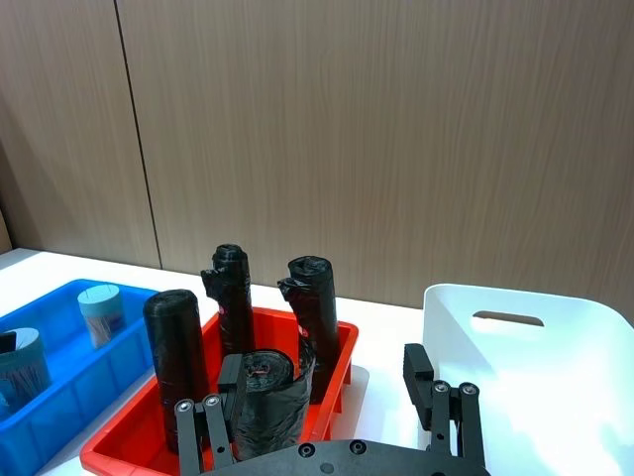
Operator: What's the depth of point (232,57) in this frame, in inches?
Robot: 22.8
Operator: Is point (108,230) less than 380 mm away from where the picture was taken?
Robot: no
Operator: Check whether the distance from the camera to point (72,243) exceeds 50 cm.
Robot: yes
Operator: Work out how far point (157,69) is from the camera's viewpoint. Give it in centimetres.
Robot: 62.2
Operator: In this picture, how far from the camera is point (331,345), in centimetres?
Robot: 42.1
